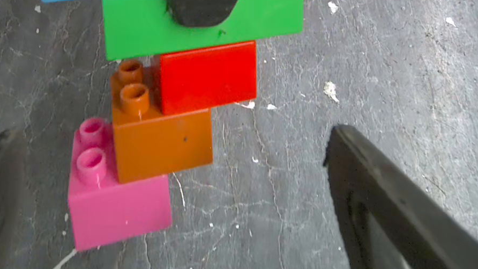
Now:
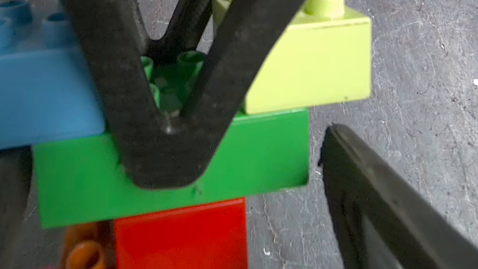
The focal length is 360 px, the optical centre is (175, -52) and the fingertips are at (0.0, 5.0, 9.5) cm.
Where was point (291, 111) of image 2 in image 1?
out of view
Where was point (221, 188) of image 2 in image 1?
[239, 32]
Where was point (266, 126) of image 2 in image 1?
out of view
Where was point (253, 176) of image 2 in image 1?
[262, 27]
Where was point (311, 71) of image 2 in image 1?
out of view
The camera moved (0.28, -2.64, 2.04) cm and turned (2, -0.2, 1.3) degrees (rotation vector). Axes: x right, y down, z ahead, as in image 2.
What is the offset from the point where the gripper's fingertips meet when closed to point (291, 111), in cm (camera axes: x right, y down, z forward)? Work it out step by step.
Same point in image 1: out of view, so can't triangulate
Depth by eye ≈ 9.0 cm
Right of the camera ≈ 2.9 cm
Down from the camera ≈ 3.8 cm
From the fingertips = (right, down, depth) - fingertips = (2.9, 3.8, 9.0) - (0.0, 5.0, 9.5) = (2.9, -1.2, -0.5) cm
Between the fingers? maybe
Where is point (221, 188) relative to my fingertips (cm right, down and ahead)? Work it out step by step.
Same point in image 1: (239, 32)
Lens distortion: small
Without the rotation = (239, 32) rotated by (-2, 0.2, -1.3) degrees = (243, 44)
Shift in y = 44 - 188 = -144 px
Pixels from centre = 44 - (-52) = 96 px
Depth = (focal length × move down - pixels from centre × move ahead) / shift = (360 × (-2.64) - 96 × 2.04) / (-144) = (-950.4 - 195.84) / (-144) = -1146.24 / (-144) = 8.0 cm
Right of the camera ≈ 1.0 cm
Down from the camera ≈ 5.0 cm
From the fingertips = (right, down, depth) - fingertips = (1.0, 5.0, 8.0) - (0.0, 5.0, 9.5) = (1.0, 0.0, -1.5) cm
Between the fingers? yes
